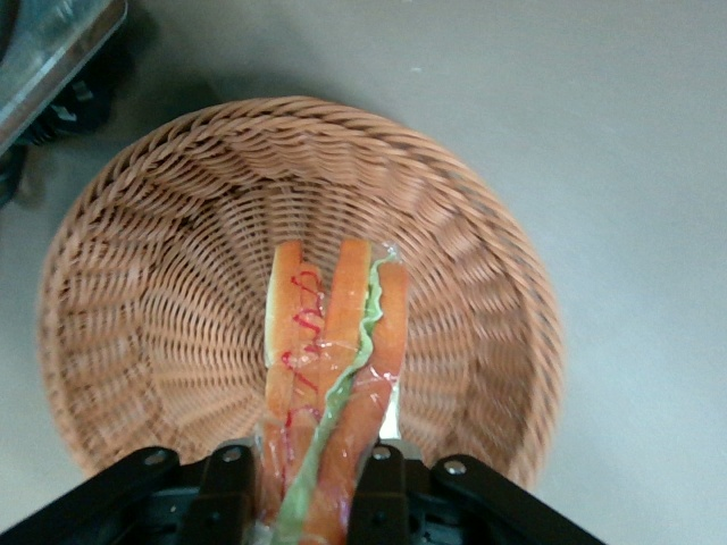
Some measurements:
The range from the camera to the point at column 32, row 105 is 8.0 in.
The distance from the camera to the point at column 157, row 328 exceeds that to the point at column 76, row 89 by 1.9 in.
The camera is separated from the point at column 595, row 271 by 10.7 in.
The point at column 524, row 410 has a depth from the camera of 9.3 in.
